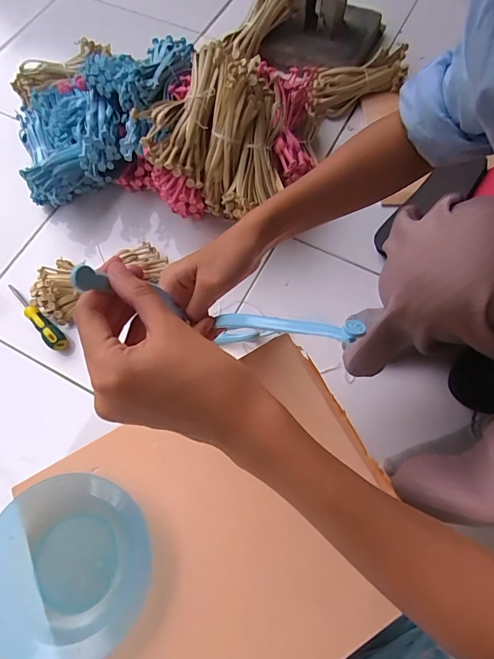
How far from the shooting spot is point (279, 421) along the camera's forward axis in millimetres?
199

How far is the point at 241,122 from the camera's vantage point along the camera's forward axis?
0.57 meters

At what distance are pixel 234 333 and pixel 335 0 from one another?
0.67 metres

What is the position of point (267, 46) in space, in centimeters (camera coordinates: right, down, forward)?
(4.1, -56.2, 77.3)

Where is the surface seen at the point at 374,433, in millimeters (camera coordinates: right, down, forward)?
(193, 158, 589)

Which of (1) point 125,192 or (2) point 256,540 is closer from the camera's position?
(2) point 256,540

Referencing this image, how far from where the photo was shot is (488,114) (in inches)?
9.11

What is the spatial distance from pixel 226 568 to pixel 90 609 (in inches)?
4.18

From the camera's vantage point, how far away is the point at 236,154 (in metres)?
0.59

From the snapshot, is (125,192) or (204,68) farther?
(125,192)

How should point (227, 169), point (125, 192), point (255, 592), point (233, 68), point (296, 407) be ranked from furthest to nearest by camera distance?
point (125, 192)
point (227, 169)
point (233, 68)
point (296, 407)
point (255, 592)

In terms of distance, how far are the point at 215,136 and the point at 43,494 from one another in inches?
20.01

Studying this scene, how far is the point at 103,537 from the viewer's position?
31.6cm

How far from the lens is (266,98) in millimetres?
591

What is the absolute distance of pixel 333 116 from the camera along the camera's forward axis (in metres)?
0.76

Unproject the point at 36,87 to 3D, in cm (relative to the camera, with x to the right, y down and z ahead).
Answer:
(-42.0, -48.2, 77.4)

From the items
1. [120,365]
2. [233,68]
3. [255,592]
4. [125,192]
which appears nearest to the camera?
[120,365]

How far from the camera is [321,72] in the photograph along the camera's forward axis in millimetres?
731

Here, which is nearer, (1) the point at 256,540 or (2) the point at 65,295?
(1) the point at 256,540

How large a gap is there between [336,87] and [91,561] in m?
0.83

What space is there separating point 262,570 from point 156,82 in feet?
2.10

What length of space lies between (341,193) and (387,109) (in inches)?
21.27

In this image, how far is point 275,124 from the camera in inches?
23.41
